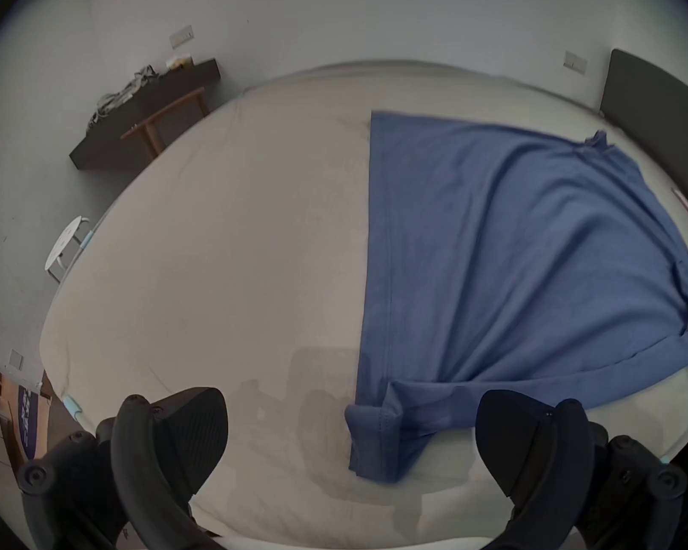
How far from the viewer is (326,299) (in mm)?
180

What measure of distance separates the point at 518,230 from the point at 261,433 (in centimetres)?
27.5

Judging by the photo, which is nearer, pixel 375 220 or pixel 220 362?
pixel 220 362

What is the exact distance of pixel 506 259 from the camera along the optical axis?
0.580 feet

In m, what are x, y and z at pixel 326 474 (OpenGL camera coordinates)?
(-0.011, -0.117, -0.110)

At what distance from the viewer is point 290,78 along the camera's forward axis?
851 mm

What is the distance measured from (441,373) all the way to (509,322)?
63mm

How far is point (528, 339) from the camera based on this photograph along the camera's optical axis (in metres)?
0.132

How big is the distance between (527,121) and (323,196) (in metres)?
0.536

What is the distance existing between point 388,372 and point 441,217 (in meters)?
0.153

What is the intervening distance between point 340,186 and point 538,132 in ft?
1.417

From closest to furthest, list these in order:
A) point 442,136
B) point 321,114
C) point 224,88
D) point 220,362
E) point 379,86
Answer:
1. point 220,362
2. point 442,136
3. point 321,114
4. point 379,86
5. point 224,88

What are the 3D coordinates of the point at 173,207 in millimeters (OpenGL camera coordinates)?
(-263, 104, -305)

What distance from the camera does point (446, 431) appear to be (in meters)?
0.113

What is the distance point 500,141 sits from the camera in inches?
12.13

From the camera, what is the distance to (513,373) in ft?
0.396

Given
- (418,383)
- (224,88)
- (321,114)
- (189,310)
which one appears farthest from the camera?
(224,88)

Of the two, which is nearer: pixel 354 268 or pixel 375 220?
pixel 354 268

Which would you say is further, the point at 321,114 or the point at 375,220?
the point at 321,114

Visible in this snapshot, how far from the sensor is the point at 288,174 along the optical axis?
0.971 ft

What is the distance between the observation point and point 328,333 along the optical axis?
164mm

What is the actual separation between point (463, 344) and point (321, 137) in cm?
36.3

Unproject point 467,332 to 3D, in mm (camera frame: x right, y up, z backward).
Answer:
(82, -39, -146)
